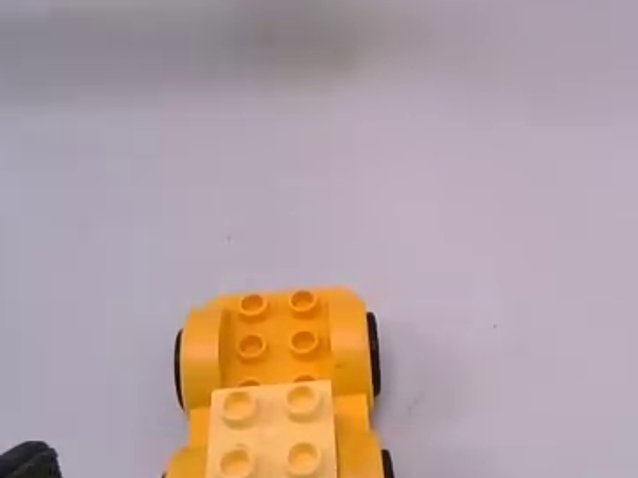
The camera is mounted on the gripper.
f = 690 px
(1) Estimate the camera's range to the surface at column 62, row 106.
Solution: Approximately 35.1 centimeters
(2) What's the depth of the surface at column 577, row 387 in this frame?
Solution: Approximately 22.2 centimeters
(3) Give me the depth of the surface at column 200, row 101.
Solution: Approximately 34.7 centimeters
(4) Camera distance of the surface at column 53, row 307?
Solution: Approximately 26.2 centimeters
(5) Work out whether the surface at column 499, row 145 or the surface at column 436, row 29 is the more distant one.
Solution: The surface at column 436, row 29
